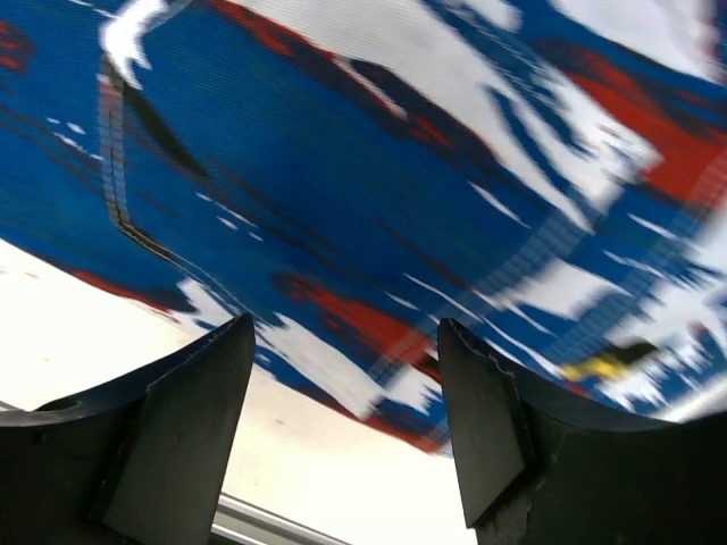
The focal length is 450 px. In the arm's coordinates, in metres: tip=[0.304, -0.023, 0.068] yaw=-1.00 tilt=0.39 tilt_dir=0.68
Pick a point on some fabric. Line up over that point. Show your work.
Fabric: pixel (375, 204)
Going straight down, the gripper lands at: (355, 259)
Offset right in the picture ≈ 0.008 m
Offset up in the picture ≈ 0.026 m
Picture right, in the arm's axes = (cos(yaw), sin(yaw)) = (cos(-1.00), sin(-1.00)) = (0.540, -0.841)
Picture up, in the arm's axes = (-sin(yaw), cos(yaw)) = (0.841, 0.540)
Move = offset right · picture right + offset up · picture up = 0.008 · (0.540, -0.841) + 0.026 · (0.841, 0.540) = (0.026, 0.007) m
Target = tip + move = (0.304, -0.023) + (0.026, 0.007) = (0.330, -0.016) m
Length of the move = √(0.026² + 0.007²) = 0.027 m
Lined up to begin with (within 0.02 m)? 0.027 ≥ 0.02, so no
